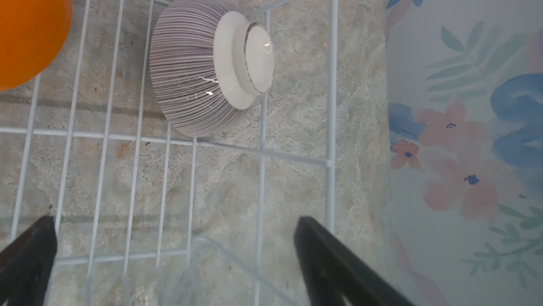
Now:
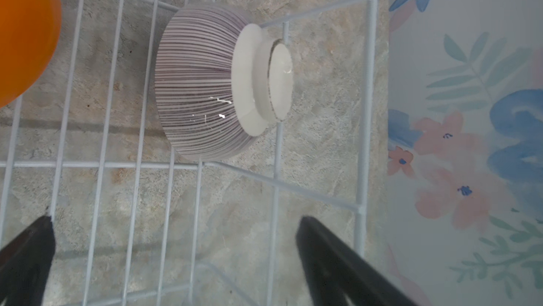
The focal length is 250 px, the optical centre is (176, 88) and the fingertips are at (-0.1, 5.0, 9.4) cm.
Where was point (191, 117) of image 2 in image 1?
[180, 89]
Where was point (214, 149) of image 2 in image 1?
[203, 119]
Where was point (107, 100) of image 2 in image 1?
[110, 83]
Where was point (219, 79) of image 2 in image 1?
[202, 55]
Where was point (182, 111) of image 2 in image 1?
[173, 85]
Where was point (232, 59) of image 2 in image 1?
[213, 39]
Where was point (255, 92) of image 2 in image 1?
[236, 68]
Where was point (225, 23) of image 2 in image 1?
[209, 10]
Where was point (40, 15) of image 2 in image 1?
[55, 6]
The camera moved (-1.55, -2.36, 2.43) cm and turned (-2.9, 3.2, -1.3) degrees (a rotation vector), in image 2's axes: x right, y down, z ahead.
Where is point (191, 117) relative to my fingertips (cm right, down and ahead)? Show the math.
Match in image 1: (180, 89)
Lens distortion: small
With the camera's turn undone = (180, 89) rotated by (2.9, -3.2, 1.3) degrees = (166, 76)
Parallax in y = 76 - 117 = -41 px
Pixels from centre = 76 - 88 = -12 px
Depth = (focal length · move down - pixels from centre · move ahead) / parallax = (250 · (-2.36) - (-12) · 2.43) / (-41) = (-590 - (-29.16)) / (-41) = -560.84 / (-41) = 13.7 cm
Right of the camera = (x - centre x) · depth / focal length = (191 - 176) · 13.7 / 250 = 0.8 cm
Down from the camera = (y - centre y) · depth / focal length = (117 - 88) · 13.7 / 250 = 1.6 cm
Offset = (right, down, depth) - fingertips = (0.8, 1.6, 13.7) - (-0.1, 5.0, 9.4) = (0.9, -3.4, 4.3) cm
Between the fingers? no
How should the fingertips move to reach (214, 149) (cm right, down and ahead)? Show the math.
Match in image 1: (203, 119)
Lens distortion: small
With the camera's turn undone = (203, 119) rotated by (2.9, -3.2, 1.3) degrees = (188, 107)
Parallax in y = 107 - 149 = -42 px
Pixels from centre = 107 - 88 = 19 px
Depth = (focal length · move down - pixels from centre · move ahead) / parallax = (250 · (-2.36) - 19 · 2.43) / (-42) = (-590 - 46.17) / (-42) = -636.17 / (-42) = 15.1 cm
Right of the camera ≈ 2.3 cm
Down from the camera ≈ 3.5 cm
Offset = (right, down, depth) - fingertips = (2.3, 3.5, 15.1) - (-0.1, 5.0, 9.4) = (2.4, -1.5, 5.7) cm
Between the fingers? no
